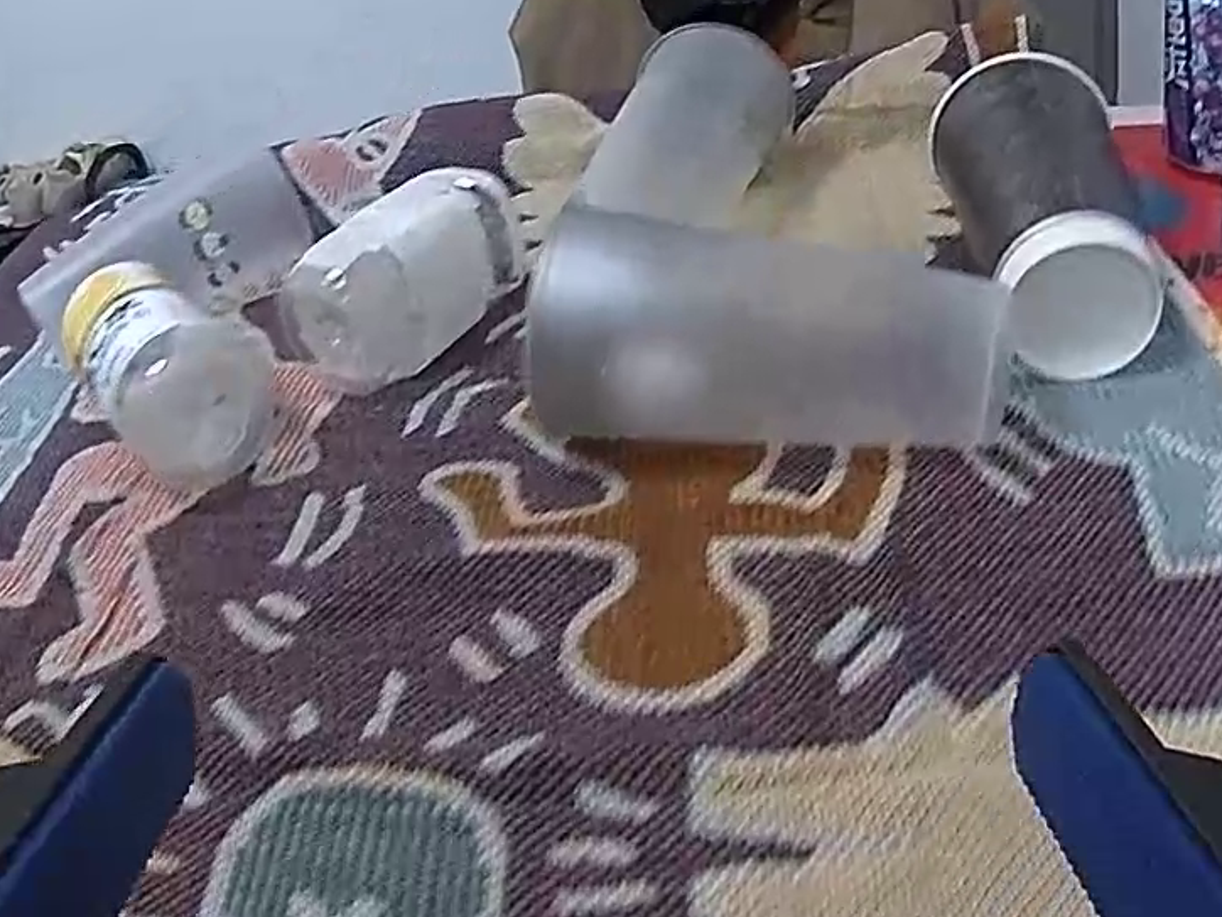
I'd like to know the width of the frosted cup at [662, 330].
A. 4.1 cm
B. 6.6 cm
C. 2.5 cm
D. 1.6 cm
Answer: B
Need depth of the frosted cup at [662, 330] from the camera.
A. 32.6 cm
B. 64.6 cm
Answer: A
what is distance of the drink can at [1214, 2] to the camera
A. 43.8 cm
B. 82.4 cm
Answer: A
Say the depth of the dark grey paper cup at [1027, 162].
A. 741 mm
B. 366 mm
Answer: B
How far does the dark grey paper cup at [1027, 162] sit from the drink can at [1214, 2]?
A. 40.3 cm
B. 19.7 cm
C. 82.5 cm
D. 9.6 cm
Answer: B
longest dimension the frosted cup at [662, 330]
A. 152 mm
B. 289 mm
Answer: A
